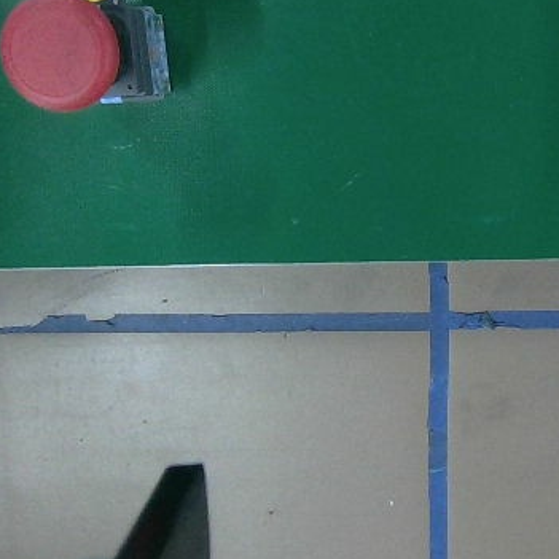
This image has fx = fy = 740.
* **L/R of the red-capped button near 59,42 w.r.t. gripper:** left
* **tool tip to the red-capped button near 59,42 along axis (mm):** 95
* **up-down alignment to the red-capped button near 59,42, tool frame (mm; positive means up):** 106
